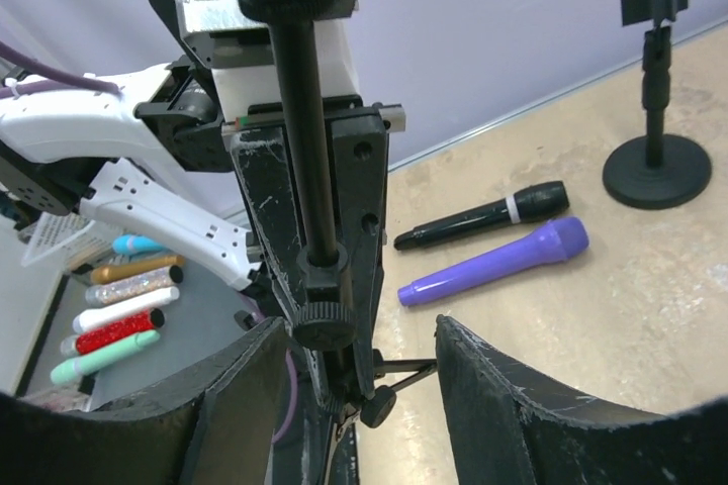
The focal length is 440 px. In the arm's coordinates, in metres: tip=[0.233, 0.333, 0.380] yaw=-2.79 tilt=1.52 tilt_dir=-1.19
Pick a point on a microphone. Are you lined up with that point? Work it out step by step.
Microphone: at (556, 241)
Where the gripper would land if lowered straight down: (358, 326)
Error right in the image ≈ 0.092 m
Error up in the image ≈ 0.244 m
Image right, in the arm's axes = (cos(yaw), sin(yaw)) = (cos(-2.79), sin(-2.79)) = (-0.939, -0.344)
Image up, in the arm's axes = (-sin(yaw), cos(yaw)) = (0.344, -0.939)
Move = error right × image right + error up × image up = 0.092 × (-0.939, -0.344) + 0.244 × (0.344, -0.939) = (-0.002, -0.261) m
Target = tip + move = (0.233, 0.333) + (-0.002, -0.261) = (0.231, 0.072) m
Distance to move = √((-0.002)² + (-0.261)²) = 0.261 m
Lined up (within 0.02 m)? 0.261 ≥ 0.02, so no
